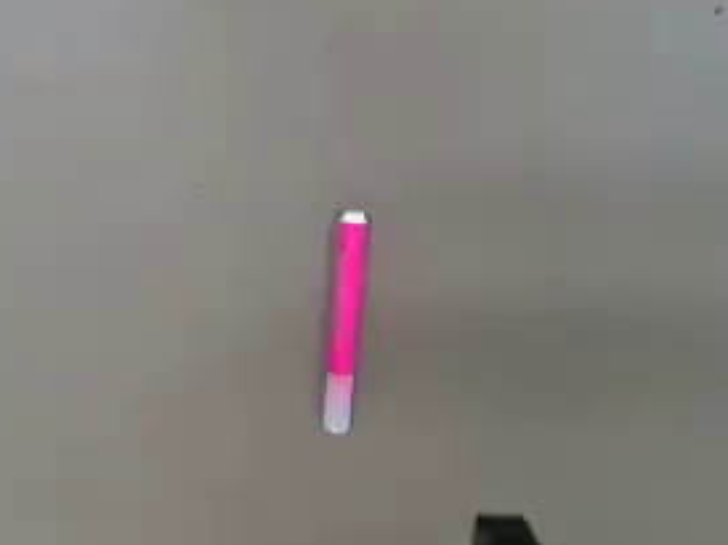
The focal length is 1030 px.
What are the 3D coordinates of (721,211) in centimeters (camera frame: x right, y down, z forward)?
(21.0, -3.8, 64.2)

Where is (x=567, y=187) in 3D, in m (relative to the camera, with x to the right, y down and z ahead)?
(0.118, -0.051, 0.628)

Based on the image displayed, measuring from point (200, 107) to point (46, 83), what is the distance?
0.092 meters

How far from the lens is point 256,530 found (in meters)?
0.642

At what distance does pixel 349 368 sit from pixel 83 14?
0.855 feet

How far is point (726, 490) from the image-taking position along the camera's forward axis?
0.674 meters

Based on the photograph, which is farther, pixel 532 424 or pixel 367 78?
pixel 532 424

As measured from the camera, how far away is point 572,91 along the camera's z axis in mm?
619

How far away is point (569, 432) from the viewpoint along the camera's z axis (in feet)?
2.148

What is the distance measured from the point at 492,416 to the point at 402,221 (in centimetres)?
13.1

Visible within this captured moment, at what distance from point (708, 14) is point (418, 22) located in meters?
0.169

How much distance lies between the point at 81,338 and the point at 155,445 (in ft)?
0.260

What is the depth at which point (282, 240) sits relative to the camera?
0.613m

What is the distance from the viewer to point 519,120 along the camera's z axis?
0.618 meters

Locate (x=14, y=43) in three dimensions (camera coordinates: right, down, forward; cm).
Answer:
(-20.3, -13.3, 57.4)

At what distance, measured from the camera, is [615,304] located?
2.113ft

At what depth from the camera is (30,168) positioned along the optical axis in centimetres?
58.8

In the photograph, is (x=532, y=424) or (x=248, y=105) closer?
(x=248, y=105)

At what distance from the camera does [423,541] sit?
0.656 m

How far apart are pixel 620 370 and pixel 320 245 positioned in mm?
197
